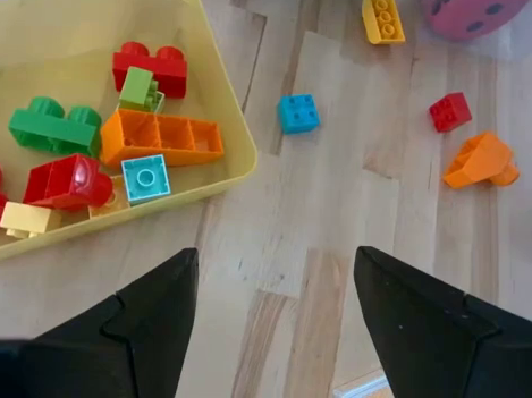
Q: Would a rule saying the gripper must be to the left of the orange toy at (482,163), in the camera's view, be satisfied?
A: yes
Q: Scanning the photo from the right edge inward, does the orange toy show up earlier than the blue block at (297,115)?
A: yes
